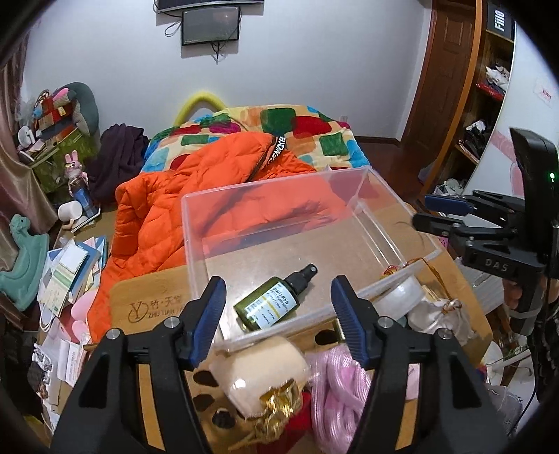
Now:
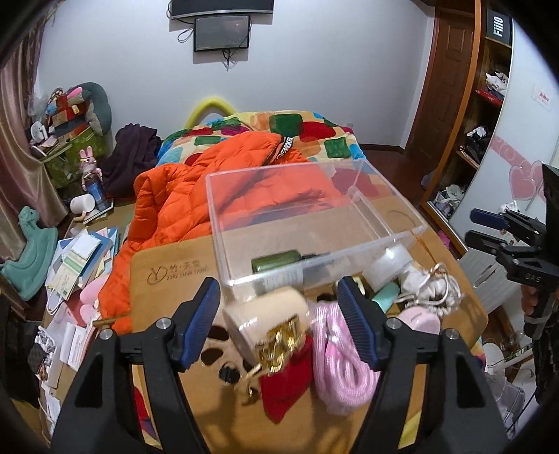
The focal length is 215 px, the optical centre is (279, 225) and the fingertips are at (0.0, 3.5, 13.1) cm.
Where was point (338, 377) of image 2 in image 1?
[339, 432]
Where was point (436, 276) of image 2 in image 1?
[448, 312]
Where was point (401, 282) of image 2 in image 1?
[410, 315]
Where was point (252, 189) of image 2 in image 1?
[239, 203]
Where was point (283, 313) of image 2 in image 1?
[277, 373]
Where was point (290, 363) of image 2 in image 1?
[286, 427]
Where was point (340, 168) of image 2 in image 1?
[341, 177]
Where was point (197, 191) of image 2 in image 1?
[178, 208]
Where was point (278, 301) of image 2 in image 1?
[271, 360]
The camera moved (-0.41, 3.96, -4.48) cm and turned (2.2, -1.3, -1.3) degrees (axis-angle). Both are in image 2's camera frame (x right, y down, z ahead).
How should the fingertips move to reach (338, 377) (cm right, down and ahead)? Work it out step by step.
Same point in image 1: (339, 432)
Lens distortion: too large to triangulate
Depth ~ 14.9 cm
Right of the camera ~ 5.1 cm
Down from the camera ~ 13.3 cm
Offset = (right, down, depth) - fingertips = (5.1, 13.3, 14.9) - (0.0, 3.5, 13.1) = (5.1, 9.8, 1.8) cm
Between the fingers? no
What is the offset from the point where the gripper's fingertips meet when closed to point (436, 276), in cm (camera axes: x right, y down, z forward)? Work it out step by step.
Same point in image 1: (448, 312)
Lens distortion: too large to triangulate
Depth ~ 19.6 cm
Right of the camera ~ 18.2 cm
Down from the camera ~ 5.9 cm
Offset = (right, down, depth) - fingertips = (18.2, 5.9, 19.6) - (0.0, 3.5, 13.1) = (18.2, 2.4, 6.5) cm
Between the fingers? no
